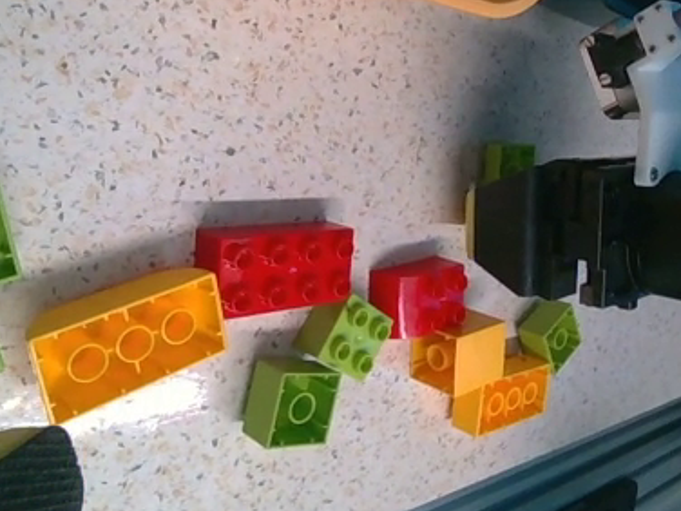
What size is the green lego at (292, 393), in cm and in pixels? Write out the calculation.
Actual size ≈ 3.5 cm
Edges: (284, 446), (298, 360)
Size in pixels = √((298 - 284)² + (446 - 360)²) = 87 px
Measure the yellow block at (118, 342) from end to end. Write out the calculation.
Actual size ≈ 6.3 cm
Edges: (37, 373), (220, 304)
Size in pixels = √((220 - 37)² + (373 - 304)²) = 196 px
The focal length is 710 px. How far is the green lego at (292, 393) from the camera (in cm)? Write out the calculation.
Depth = focal length · actual size / size in pixels = 710 · 3.5 / 87 = 28.6 cm
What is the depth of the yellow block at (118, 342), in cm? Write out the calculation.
Depth = focal length · actual size / size in pixels = 710 · 6.3 / 196 = 22.8 cm
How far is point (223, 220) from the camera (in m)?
0.277
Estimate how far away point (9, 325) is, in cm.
22.7
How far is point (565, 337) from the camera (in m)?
0.429
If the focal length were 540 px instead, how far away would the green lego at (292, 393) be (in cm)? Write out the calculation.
Depth = focal length · actual size / size in pixels = 540 · 3.5 / 87 = 21.7 cm
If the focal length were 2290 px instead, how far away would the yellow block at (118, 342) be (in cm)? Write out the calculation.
Depth = focal length · actual size / size in pixels = 2290 · 6.3 / 196 = 73.6 cm
